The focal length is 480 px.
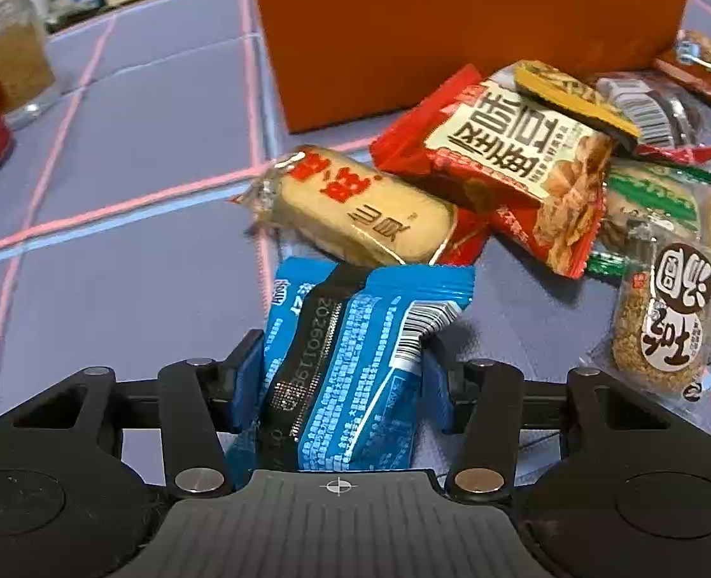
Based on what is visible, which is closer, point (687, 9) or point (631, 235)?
point (631, 235)

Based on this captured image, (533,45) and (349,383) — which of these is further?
(533,45)

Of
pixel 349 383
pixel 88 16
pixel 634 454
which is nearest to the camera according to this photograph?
pixel 634 454

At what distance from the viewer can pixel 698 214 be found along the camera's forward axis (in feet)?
0.55

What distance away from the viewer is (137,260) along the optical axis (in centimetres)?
20.7

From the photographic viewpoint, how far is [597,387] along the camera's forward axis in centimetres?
8.7

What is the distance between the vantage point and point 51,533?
0.157 feet

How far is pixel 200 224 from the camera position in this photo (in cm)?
21.6

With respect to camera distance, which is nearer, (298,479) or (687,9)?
(298,479)

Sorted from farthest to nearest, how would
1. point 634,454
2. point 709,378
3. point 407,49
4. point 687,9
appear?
point 687,9 → point 407,49 → point 709,378 → point 634,454

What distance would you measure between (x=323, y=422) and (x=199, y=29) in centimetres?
35.6

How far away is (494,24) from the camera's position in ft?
0.70

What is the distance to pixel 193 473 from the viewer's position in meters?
0.07

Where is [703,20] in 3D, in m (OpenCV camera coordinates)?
(0.345, -0.246, 0.313)

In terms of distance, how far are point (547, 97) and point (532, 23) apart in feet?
0.24

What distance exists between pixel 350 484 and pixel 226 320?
13.0cm

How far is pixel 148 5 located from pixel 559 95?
43.4 cm

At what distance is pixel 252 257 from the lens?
0.663 ft

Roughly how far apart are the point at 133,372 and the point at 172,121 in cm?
16.8

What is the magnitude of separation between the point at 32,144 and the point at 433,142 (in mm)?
288

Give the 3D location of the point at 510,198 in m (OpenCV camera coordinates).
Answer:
(0.061, -0.034, 0.176)

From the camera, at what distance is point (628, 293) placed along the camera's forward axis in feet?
0.50

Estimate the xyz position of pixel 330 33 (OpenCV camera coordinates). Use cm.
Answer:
(-1.1, -11.9, 20.0)
